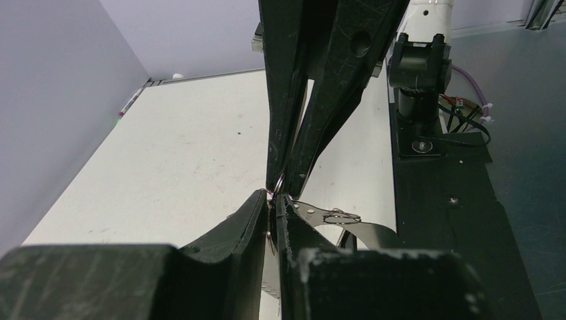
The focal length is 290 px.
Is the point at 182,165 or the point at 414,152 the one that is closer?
the point at 414,152

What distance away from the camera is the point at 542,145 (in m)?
0.418

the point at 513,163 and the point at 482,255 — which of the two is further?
the point at 513,163

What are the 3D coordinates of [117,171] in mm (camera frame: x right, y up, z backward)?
(-372, -17, -650)

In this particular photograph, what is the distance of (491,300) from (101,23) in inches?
40.49

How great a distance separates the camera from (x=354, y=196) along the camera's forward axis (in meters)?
0.448

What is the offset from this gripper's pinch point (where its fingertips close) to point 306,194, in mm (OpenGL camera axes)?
(46, -33, -324)

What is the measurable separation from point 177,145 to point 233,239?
0.615 metres

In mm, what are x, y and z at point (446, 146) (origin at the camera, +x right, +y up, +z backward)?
(265, 28, -459)

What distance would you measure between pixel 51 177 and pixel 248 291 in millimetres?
792

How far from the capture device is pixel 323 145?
0.142 meters

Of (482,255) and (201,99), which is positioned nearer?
(482,255)

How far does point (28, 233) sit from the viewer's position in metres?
0.606

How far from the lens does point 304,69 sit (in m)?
0.133

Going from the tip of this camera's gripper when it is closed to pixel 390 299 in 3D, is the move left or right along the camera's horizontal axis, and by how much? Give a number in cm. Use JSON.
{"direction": "right", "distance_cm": 1.6}

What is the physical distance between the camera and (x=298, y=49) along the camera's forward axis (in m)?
0.124

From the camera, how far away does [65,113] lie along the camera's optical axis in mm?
702

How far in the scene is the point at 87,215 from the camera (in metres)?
0.579

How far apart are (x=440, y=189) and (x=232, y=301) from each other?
1.398 feet

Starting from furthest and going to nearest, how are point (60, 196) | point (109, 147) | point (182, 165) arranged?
point (109, 147), point (60, 196), point (182, 165)

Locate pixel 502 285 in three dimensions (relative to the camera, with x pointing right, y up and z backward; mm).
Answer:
(246, -136, -317)

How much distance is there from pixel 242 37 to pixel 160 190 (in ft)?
1.563

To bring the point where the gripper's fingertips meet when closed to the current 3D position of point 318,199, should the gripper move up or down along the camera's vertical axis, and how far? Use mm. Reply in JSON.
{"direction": "down", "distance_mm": 40}

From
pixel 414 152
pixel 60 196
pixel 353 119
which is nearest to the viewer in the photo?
pixel 414 152

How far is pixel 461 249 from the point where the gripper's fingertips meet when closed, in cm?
31.9

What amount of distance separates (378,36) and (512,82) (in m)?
0.563

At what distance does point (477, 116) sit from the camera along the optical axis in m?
0.484
